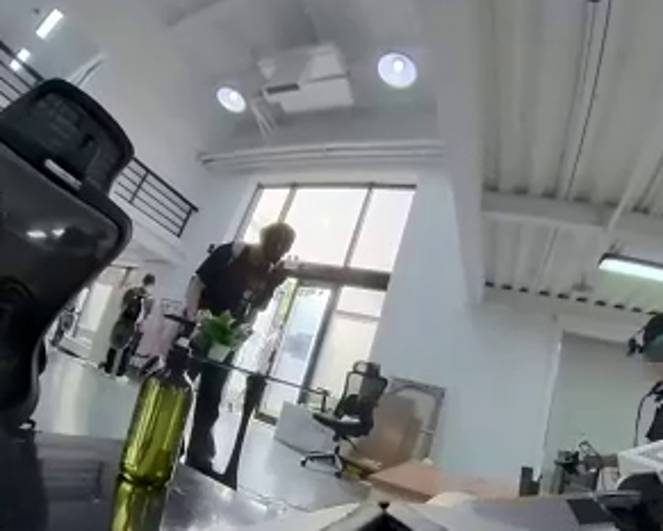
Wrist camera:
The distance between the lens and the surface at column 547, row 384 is 3.53 m.
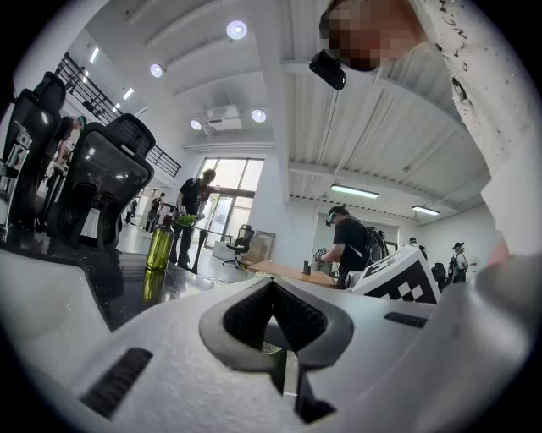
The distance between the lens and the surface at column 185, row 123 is 4.26 m.
